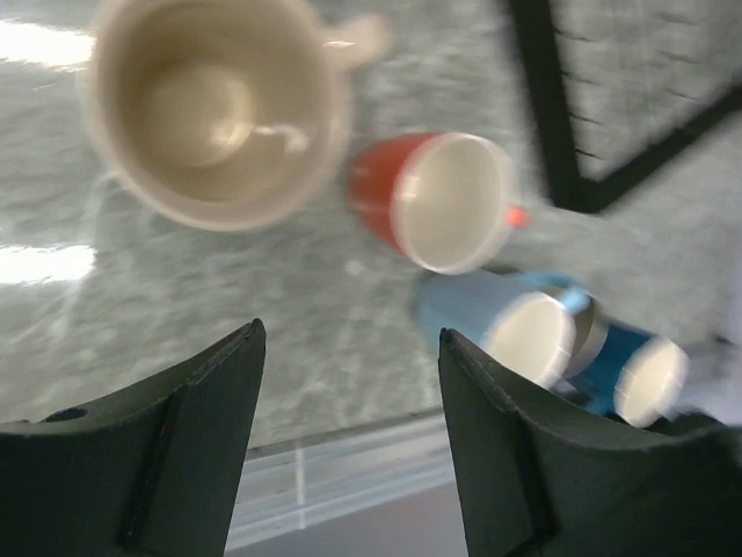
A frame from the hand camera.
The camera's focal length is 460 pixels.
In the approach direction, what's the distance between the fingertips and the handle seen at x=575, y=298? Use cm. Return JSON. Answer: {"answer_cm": 13}
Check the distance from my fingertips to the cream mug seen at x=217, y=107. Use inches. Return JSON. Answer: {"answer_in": 8}
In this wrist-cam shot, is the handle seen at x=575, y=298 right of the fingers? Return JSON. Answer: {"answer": true}
